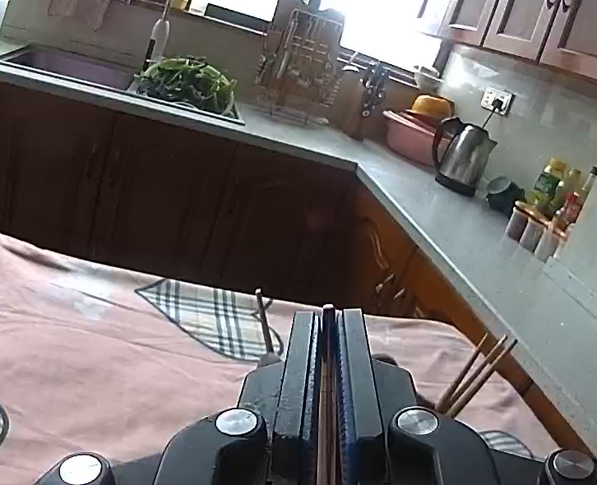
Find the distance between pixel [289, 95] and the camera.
About 175 cm.
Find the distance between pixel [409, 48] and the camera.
About 212 cm.
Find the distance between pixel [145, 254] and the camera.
About 149 cm.
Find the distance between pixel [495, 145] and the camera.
About 157 cm.
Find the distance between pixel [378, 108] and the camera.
About 188 cm.
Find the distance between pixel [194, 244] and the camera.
About 151 cm.
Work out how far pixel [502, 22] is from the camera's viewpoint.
About 135 cm.
